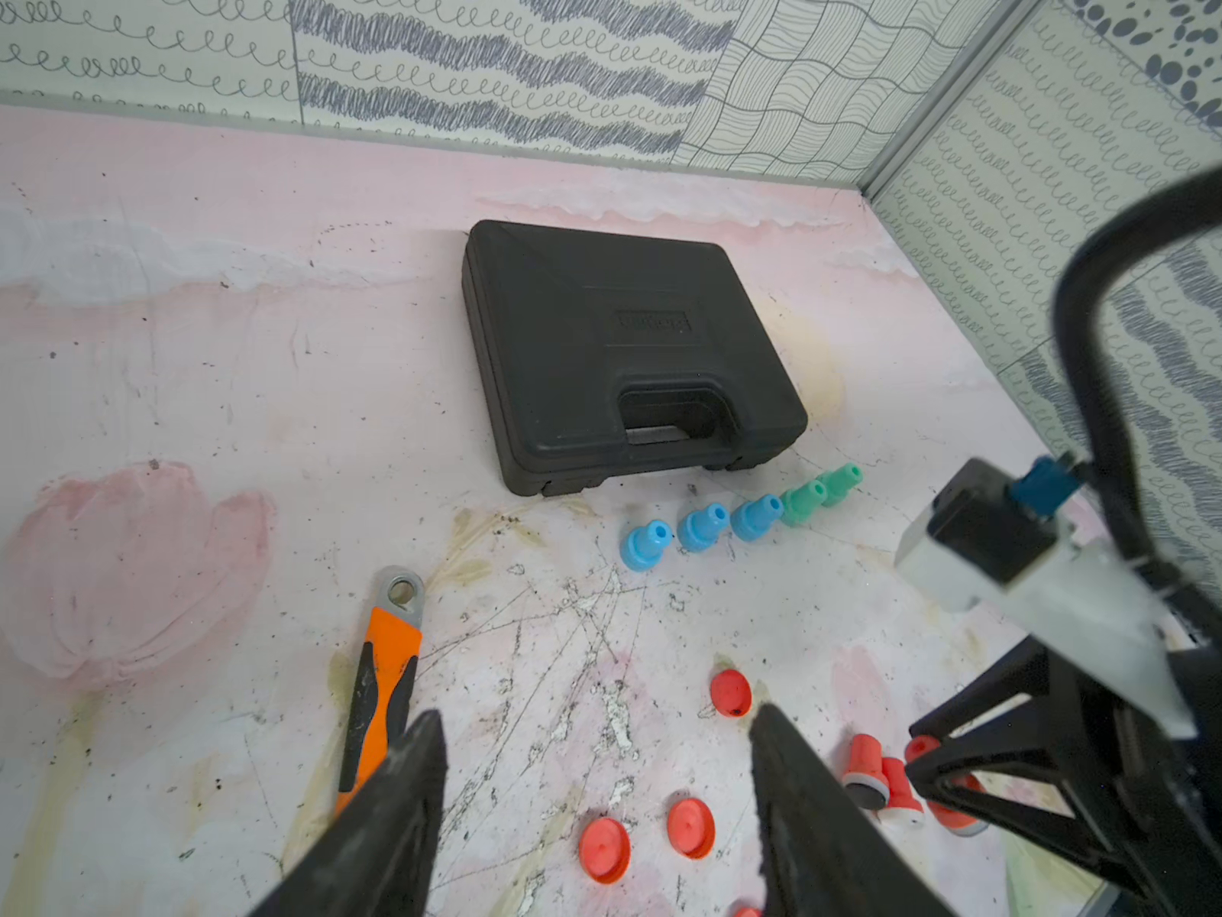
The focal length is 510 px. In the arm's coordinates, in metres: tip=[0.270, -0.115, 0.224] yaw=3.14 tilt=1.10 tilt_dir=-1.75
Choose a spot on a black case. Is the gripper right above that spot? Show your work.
Black case: at (627, 358)
Spot straight below the gripper: (463, 792)
Error right in the image ≈ 0.067 m
Error up in the image ≈ 0.232 m
Image right, in the arm's axes = (cos(yaw), sin(yaw)) = (cos(3.14), sin(3.14)) = (-1.000, 0.002)
Image up, in the arm's axes = (-sin(yaw), cos(yaw)) = (-0.002, -1.000)
Move = error right · image right + error up · image up = 0.067 · (-1.000, 0.002) + 0.232 · (-0.002, -1.000) = (-0.067, -0.232) m
Goal = tip + move = (0.270, -0.115) + (-0.067, -0.232) = (0.203, -0.347) m
Distance to move = √((-0.067)² + (-0.232)²) = 0.241 m
Lined up (within 0.02 m)? 0.241 ≥ 0.02, so no
